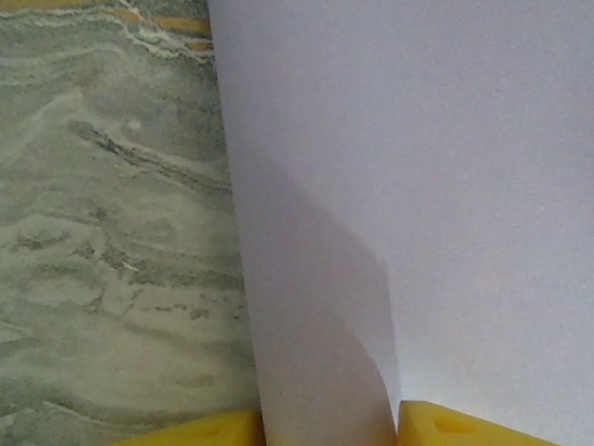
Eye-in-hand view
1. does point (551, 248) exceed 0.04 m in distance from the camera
Yes
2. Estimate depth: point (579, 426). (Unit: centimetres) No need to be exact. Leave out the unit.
11
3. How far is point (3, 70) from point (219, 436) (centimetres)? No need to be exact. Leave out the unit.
6
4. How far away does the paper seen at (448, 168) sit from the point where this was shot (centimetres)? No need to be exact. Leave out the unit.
9
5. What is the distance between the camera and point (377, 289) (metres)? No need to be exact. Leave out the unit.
0.09
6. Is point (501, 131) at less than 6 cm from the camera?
No
